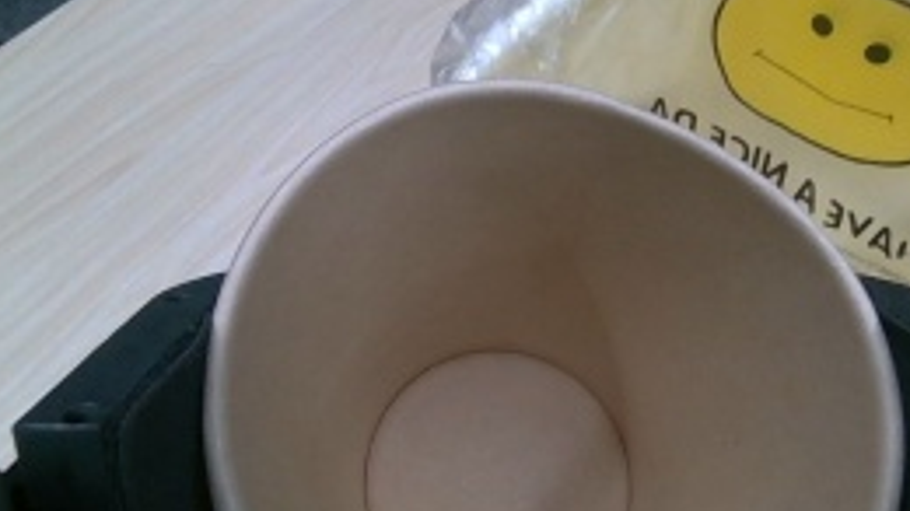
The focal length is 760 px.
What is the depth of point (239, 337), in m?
0.08
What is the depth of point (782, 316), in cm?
9.2
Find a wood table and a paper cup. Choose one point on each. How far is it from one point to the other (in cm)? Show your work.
Wood table: at (50, 159), depth ≈ 37.2 cm
Paper cup: at (505, 474), depth ≈ 14.5 cm
Offset in the image plane ≈ 23.6 cm
Depth offset = 37.2 - 14.5 = 22.7 cm
Distance = √(offset in the image plane² + depth offset²) = √(23.6² + 22.7²) = 32.7 cm
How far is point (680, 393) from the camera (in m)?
0.12
